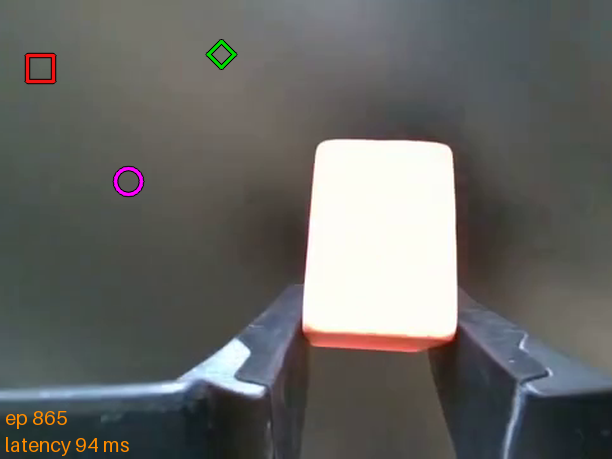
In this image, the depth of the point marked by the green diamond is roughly 0.120 metres.
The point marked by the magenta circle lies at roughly 0.138 metres from the camera.
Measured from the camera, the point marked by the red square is 0.132 metres away.
